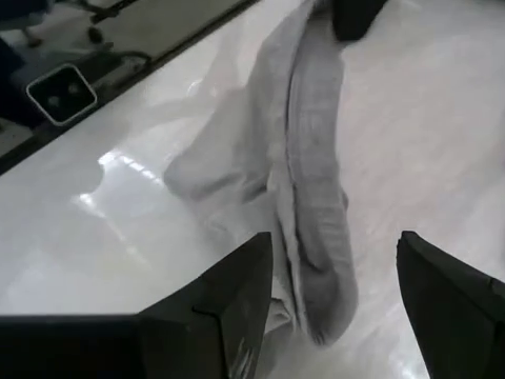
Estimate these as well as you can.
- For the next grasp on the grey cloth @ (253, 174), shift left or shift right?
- Pretty sure it's left.
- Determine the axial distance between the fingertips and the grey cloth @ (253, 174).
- Still 0.135 m.
